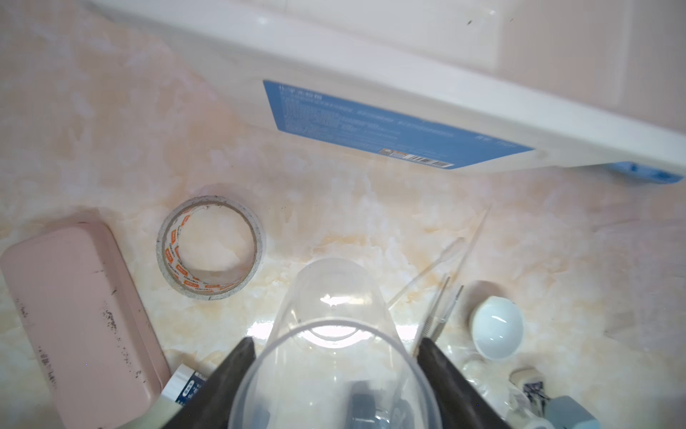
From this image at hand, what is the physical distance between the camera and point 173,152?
0.23 meters

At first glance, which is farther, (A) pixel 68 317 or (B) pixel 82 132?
(B) pixel 82 132

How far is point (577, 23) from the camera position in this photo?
0.21 meters

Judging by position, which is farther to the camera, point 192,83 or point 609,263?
point 609,263

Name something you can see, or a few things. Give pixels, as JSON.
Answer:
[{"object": "clear cup", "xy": [331, 304]}]

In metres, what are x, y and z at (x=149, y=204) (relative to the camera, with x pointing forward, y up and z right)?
(0.232, 0.009, -0.179)

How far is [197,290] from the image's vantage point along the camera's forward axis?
0.719 feet

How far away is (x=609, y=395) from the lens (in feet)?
1.01

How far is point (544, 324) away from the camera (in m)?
0.29

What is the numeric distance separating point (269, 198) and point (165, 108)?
0.13 meters

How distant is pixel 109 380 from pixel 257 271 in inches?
5.52

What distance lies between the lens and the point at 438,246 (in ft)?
0.90

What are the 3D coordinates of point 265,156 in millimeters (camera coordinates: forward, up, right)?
(248, 55, -71)

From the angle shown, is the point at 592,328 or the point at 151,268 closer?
the point at 151,268

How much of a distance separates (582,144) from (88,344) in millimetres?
349

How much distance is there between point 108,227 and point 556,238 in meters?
0.50

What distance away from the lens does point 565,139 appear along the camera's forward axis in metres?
0.10

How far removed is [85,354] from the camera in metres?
0.20
